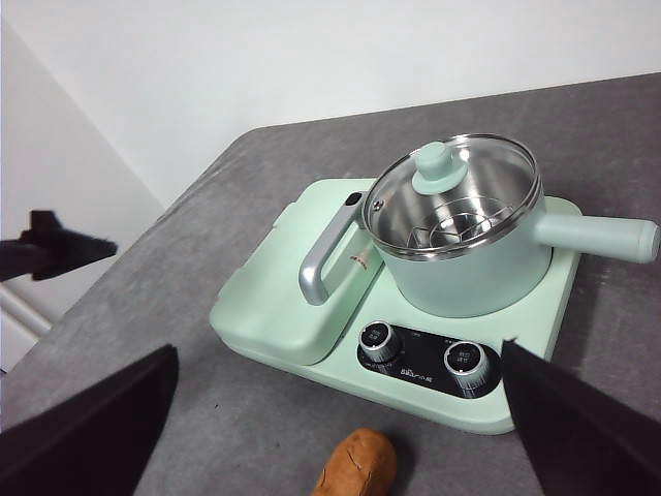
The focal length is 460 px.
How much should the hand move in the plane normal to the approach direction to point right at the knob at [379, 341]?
right by 3.7 centimetres; down by 16.2 centimetres

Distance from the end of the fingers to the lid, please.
34.1 centimetres

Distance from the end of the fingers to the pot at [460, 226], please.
34.5 centimetres

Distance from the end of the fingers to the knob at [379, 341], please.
30.7 centimetres

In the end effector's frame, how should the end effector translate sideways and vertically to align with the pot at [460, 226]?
right by 11.6 centimetres; down by 7.1 centimetres

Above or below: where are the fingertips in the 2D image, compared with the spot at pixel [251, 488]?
above

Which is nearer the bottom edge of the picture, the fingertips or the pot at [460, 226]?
the fingertips

